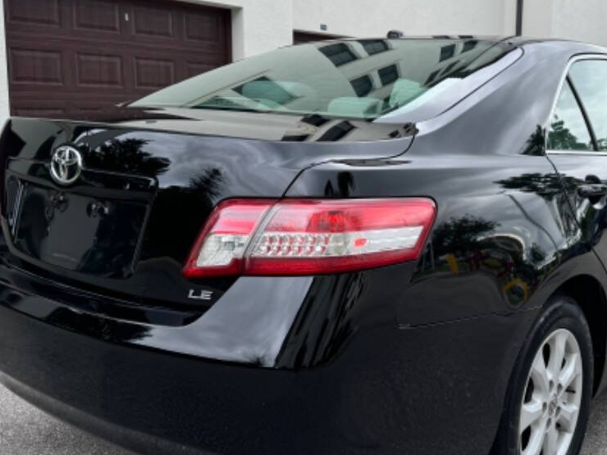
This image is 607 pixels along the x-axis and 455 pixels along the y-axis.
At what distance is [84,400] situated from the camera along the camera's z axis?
83.7 inches

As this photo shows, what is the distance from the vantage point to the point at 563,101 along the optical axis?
2784mm

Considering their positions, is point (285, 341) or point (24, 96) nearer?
point (285, 341)

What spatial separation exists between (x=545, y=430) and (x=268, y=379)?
1.13 m

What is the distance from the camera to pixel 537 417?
2.45 metres

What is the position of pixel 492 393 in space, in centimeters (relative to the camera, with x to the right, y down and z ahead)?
(52, 46, 218)

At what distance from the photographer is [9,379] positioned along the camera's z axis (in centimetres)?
244

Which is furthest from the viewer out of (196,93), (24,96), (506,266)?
(24,96)

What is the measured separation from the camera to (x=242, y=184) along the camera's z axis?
193 cm

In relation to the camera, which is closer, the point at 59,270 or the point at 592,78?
the point at 59,270

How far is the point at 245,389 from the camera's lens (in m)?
1.85

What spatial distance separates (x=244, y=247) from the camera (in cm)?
189

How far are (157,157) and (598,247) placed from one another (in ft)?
4.81

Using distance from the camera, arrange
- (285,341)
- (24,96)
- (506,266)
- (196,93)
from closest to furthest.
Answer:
(285,341) < (506,266) < (196,93) < (24,96)

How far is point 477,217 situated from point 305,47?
5.02 ft

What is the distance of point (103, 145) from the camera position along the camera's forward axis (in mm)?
2175

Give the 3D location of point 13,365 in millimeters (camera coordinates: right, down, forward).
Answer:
(-818, 390, 2355)

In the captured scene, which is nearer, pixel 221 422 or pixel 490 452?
pixel 221 422

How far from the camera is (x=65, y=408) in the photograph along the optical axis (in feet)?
7.29

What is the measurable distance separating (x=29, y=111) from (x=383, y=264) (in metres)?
6.97

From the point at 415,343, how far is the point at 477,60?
118 centimetres

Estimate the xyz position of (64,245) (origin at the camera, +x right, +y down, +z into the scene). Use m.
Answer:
(-0.65, 0.05, 2.25)

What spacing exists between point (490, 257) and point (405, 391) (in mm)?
445
